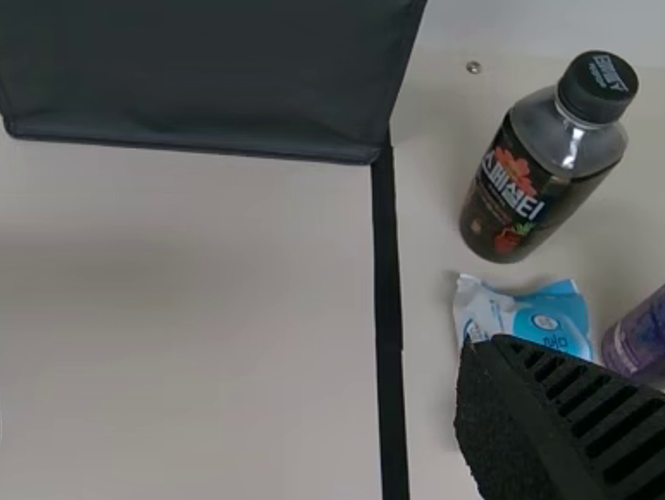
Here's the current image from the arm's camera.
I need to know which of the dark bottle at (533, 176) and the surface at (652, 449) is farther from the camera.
The dark bottle at (533, 176).
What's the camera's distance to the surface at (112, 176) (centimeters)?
50.7 centimeters.
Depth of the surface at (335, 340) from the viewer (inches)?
18.5 inches.
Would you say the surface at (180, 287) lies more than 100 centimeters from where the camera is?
No.
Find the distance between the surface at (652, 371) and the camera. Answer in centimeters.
46.4 centimeters.
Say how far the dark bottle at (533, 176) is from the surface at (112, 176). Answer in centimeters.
29.8 centimeters.
